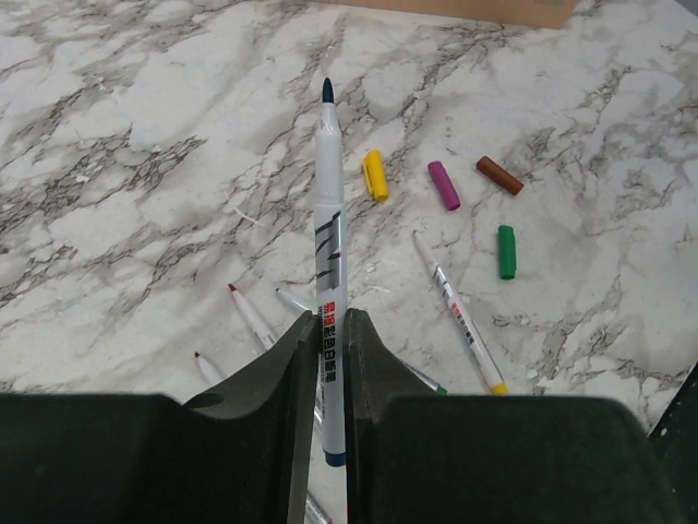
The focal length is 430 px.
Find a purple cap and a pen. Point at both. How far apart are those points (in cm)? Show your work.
Purple cap: at (442, 180), depth ≈ 33.7 cm
Pen: at (331, 210), depth ≈ 13.4 cm
Offset across the image ≈ 9.2 cm
Depth offset = 33.7 − 13.4 = 20.3 cm
Total distance = √(offset across the image² + depth offset²) = √(9.2² + 20.3²) = 22.3 cm
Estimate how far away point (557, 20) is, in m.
0.438
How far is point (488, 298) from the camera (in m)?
0.313
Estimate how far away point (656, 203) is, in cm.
37.3
